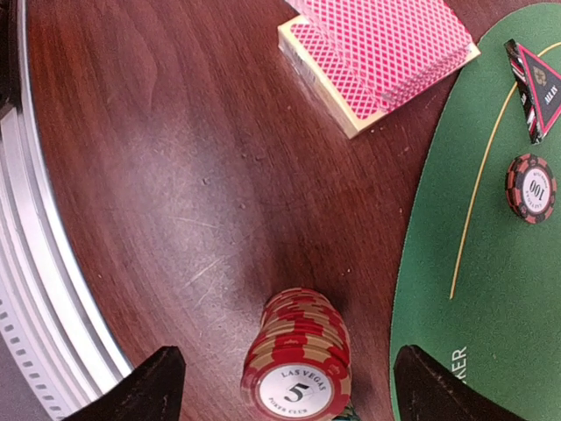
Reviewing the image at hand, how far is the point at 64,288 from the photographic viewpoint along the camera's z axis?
0.154 meters

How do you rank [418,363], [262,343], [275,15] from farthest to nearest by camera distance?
[275,15] → [262,343] → [418,363]

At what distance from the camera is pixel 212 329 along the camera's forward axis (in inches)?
6.05

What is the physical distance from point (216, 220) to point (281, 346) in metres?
0.078

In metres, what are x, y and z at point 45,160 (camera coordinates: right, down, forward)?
(-0.159, -0.032, 0.151)

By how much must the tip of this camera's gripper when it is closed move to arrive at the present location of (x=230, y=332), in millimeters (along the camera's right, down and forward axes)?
(-32, 14, 61)

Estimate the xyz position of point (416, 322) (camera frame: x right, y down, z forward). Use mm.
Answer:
(75, 64, 149)

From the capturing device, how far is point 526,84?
13.2 cm

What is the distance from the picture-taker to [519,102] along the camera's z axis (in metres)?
0.140

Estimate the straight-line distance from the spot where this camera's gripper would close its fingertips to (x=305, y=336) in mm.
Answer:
13

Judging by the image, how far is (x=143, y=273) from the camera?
0.153m

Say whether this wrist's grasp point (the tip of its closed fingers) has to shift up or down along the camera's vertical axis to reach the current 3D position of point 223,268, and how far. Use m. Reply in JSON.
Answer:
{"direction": "up", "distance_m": 0.023}

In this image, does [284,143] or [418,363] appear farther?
[284,143]

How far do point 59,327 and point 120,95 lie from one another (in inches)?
6.39

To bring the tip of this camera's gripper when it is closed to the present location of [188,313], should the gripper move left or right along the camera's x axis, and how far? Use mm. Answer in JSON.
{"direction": "left", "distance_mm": 56}

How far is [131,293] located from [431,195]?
0.178 m

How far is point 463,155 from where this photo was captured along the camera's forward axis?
14.3 cm

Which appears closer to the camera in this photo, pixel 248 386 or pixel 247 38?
pixel 248 386

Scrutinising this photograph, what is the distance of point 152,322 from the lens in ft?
0.506

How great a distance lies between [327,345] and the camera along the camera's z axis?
0.093 m

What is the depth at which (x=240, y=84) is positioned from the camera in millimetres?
147

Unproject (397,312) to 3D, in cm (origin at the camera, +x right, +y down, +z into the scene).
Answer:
(6.2, 5.7, 14.9)

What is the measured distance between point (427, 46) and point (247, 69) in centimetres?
9.1

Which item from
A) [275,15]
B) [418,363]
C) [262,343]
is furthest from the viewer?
[275,15]

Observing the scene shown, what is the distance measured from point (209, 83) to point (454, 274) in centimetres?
17.2

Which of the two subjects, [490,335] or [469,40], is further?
[490,335]

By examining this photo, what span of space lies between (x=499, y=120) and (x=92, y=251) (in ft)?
0.846
